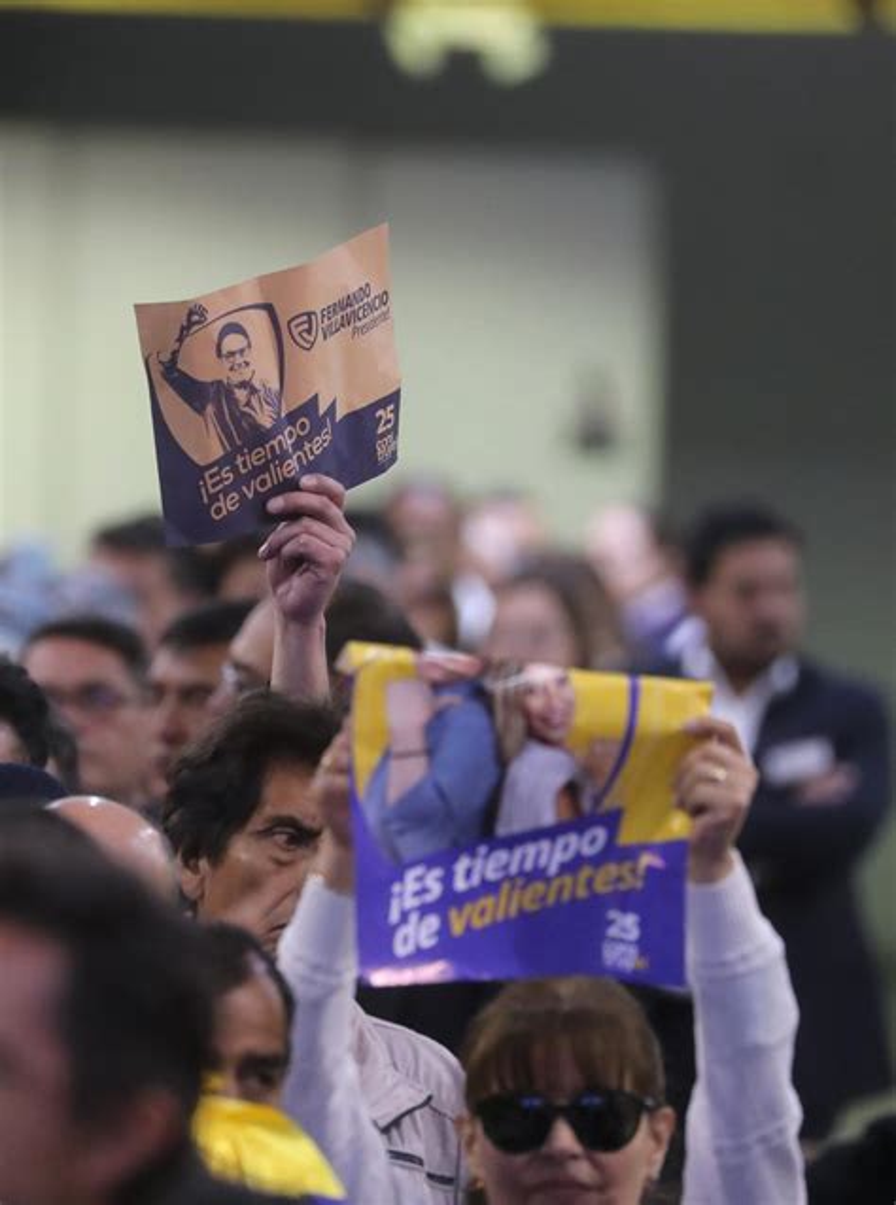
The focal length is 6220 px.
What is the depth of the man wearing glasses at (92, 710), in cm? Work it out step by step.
Edge pixels: (61, 618), (144, 806)
Actual size ~ 41.3 cm
Apparent size = sqrt((144 - 61)**2 + (806 - 618)**2) = 206 px
Distance from the camera = focal length * actual size / apparent size = 6220 * 41.3 / 206 = 1247.0 cm
